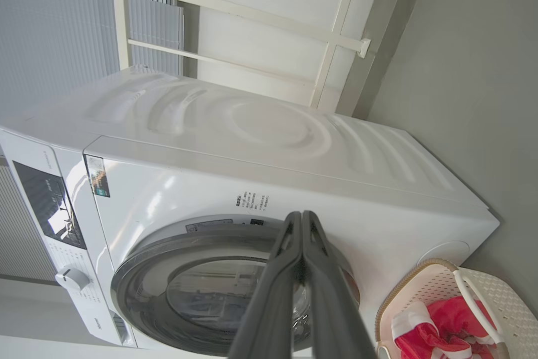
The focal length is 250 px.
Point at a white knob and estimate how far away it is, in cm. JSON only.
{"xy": [72, 279], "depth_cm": 43.9}
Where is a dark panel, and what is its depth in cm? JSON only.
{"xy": [50, 204], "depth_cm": 36.2}
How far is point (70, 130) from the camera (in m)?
0.35
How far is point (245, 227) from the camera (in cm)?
38.2
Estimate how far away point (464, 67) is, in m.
0.62
